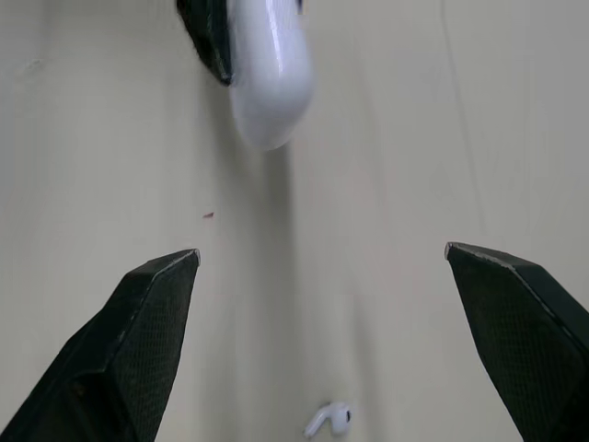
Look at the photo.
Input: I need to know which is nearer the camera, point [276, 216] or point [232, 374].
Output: point [232, 374]
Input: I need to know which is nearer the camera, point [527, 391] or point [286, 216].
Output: point [527, 391]
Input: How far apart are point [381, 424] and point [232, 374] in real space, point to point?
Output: 10.0 centimetres
